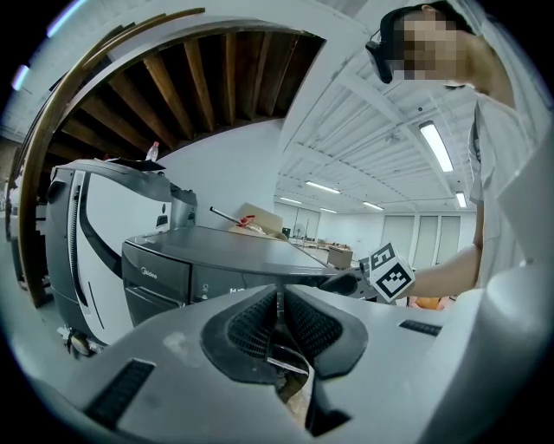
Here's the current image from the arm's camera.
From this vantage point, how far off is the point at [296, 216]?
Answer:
559.1 centimeters
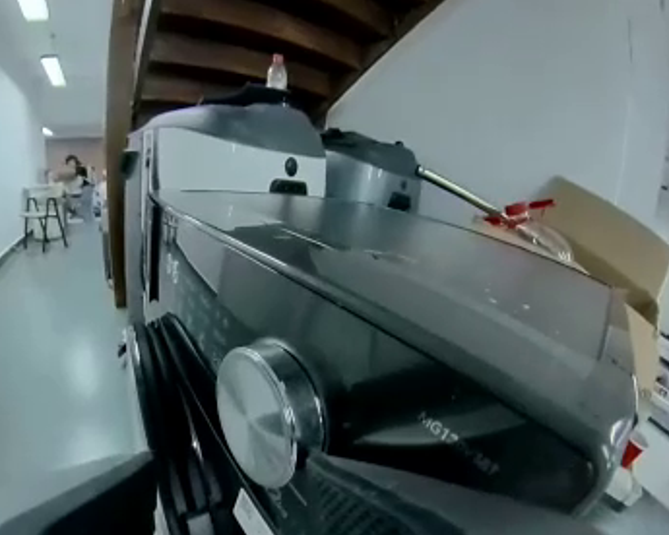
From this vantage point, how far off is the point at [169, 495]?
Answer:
15.4 centimeters
